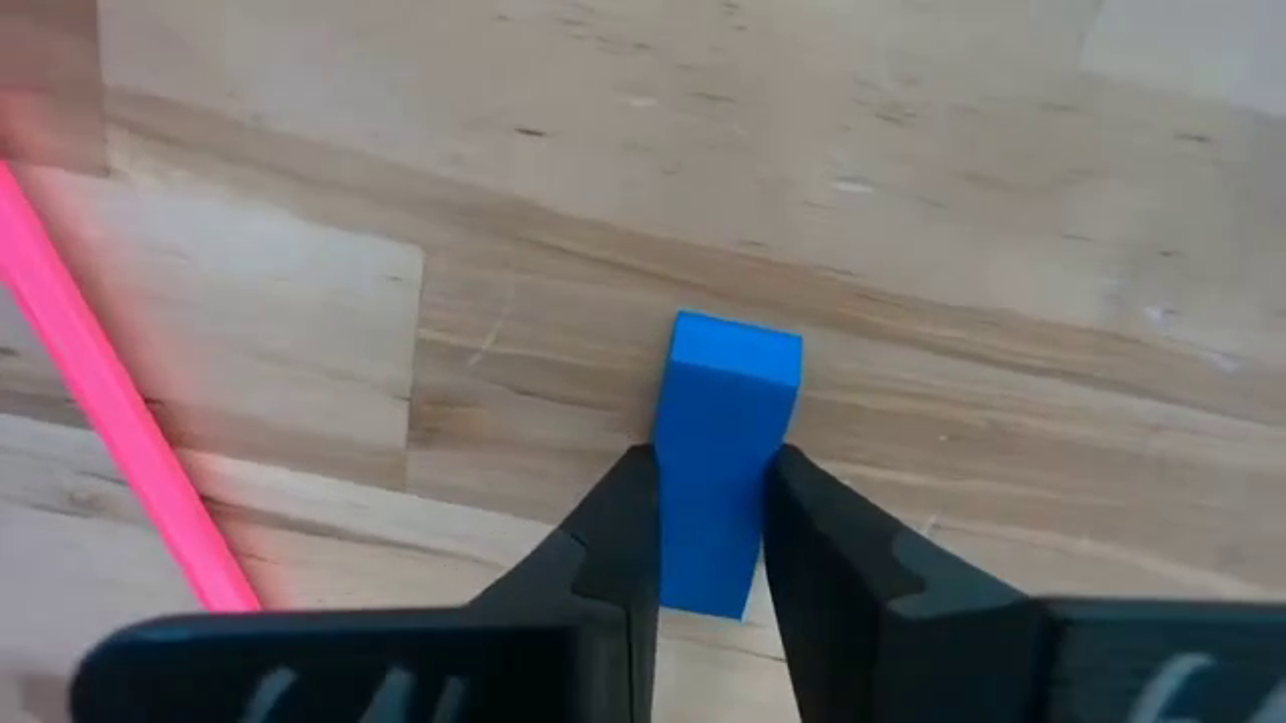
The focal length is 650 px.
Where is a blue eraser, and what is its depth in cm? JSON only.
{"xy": [726, 460], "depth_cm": 9.7}
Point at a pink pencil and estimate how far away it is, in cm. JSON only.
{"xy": [123, 410], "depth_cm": 9.9}
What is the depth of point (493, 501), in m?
0.10
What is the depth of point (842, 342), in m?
0.10
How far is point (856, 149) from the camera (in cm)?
8.7
